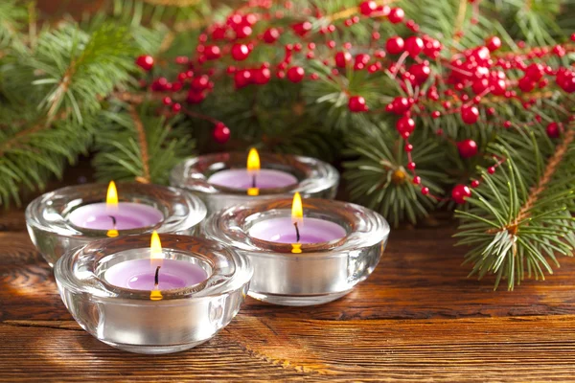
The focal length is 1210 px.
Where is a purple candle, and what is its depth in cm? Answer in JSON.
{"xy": [155, 272], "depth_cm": 46.8}
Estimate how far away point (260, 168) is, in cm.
58.3
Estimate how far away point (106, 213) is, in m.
0.532
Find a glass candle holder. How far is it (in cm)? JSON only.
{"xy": [151, 307], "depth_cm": 43.4}
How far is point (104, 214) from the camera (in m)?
0.532
